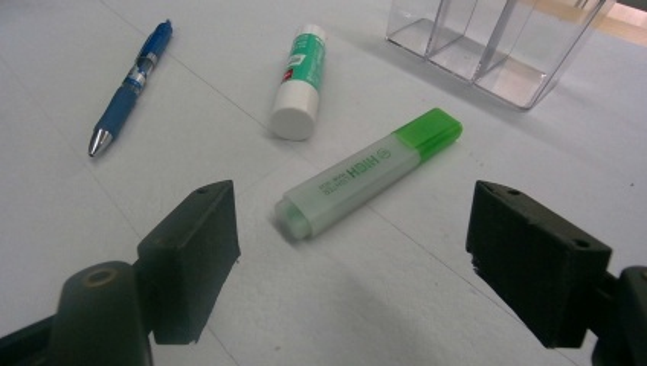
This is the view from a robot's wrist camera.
Quick check: width of the green highlighter at column 370, row 173, in centimetres? Answer in a sentence.
=> From the image, the width of the green highlighter at column 370, row 173 is estimated at 2.3 centimetres.
Does the blue pen at column 131, row 75 or the green highlighter at column 370, row 173 sit farther from the camera? Answer in a sentence.
=> Of the two, the blue pen at column 131, row 75 and the green highlighter at column 370, row 173, the farther is the blue pen.
